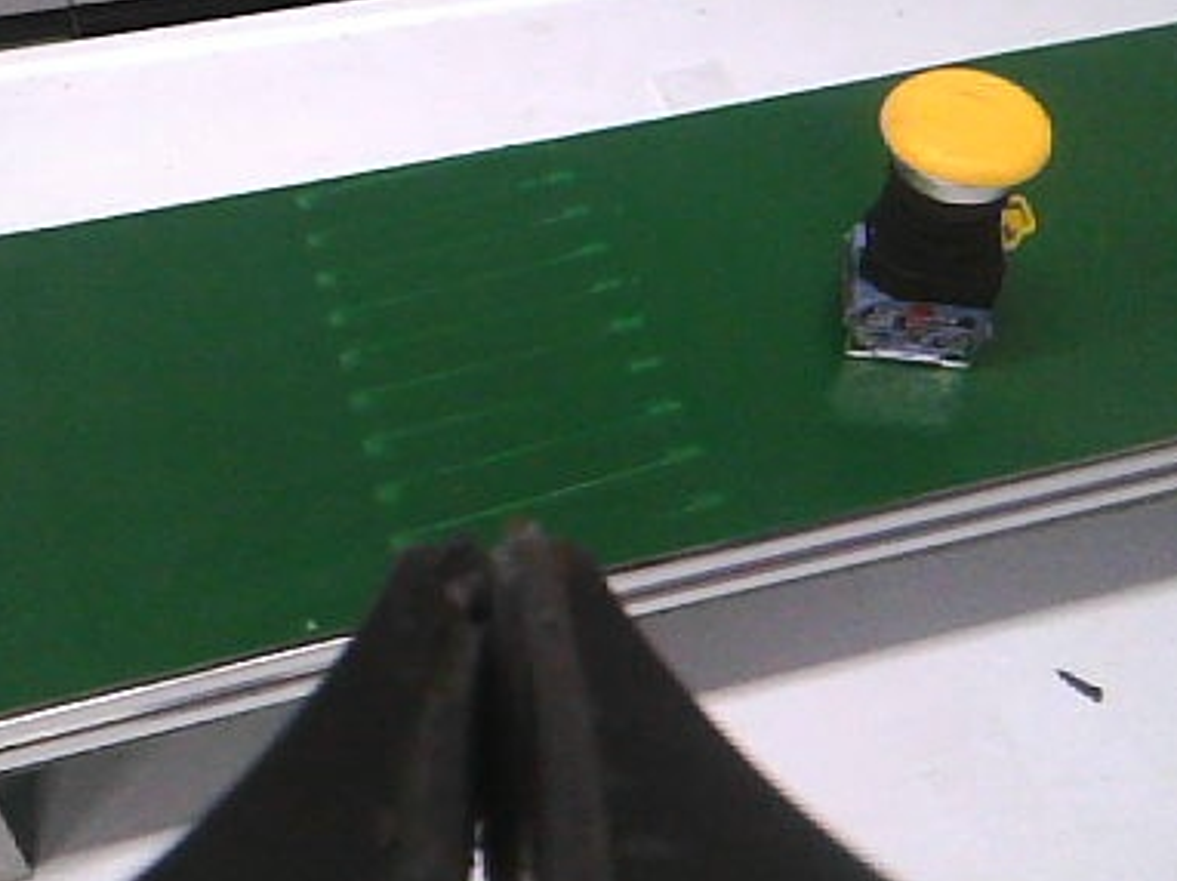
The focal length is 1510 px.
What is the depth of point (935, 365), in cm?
39.3
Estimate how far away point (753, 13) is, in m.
0.606
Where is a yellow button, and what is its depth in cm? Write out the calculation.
Position in the image: (959, 127)
Opposite edges: (882, 127), (1049, 127)
Apparent span = 1049 − 882 = 167 px
Real span ≈ 3.7 cm
Depth = focal length × real span / apparent span = 1510 × 3.7 / 167 = 33.5 cm
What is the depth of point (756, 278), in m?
0.414
